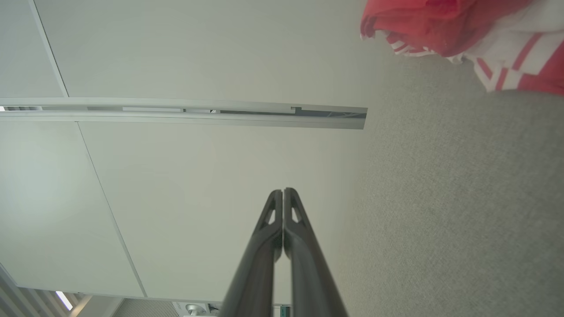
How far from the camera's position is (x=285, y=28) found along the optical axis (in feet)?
1.484

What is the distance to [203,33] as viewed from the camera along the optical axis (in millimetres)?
459

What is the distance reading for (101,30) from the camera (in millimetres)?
460

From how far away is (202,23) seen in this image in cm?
45.1

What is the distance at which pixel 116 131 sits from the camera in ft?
1.861

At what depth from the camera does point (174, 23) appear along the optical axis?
449 millimetres

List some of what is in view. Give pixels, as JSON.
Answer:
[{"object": "garment", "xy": [458, 31]}]

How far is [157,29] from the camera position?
17.83 inches
